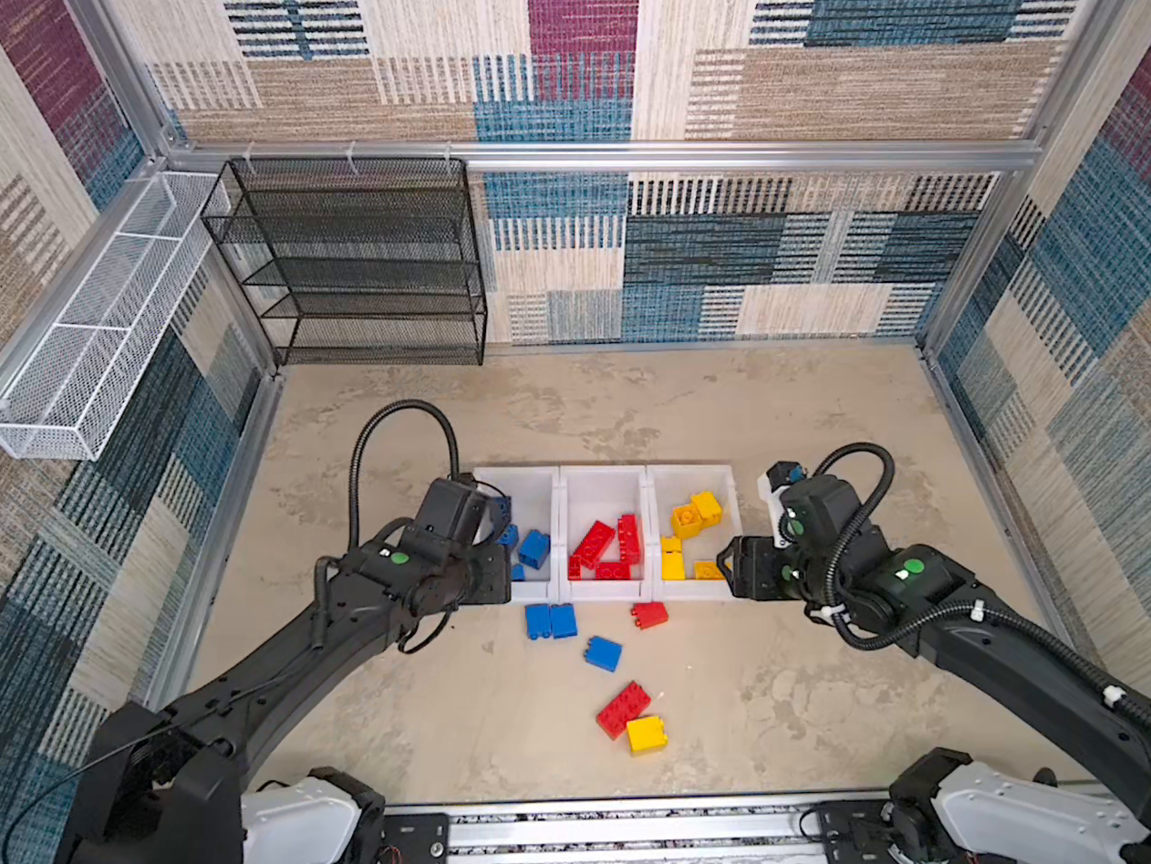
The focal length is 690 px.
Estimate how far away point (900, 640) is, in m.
0.578
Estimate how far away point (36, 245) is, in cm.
74.1
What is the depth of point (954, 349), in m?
1.202
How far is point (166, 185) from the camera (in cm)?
91.9
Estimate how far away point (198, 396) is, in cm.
104.7
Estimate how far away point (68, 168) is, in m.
0.787
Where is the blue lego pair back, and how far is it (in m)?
(555, 621), 0.899 m
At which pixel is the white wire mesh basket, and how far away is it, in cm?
(68, 399), 71.3 cm
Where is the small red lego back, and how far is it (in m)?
(647, 616), 0.907 m
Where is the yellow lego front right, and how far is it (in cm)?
(648, 733), 80.6 cm
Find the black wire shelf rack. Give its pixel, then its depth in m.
(343, 260), 1.115 m
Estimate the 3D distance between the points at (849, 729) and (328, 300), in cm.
98.8
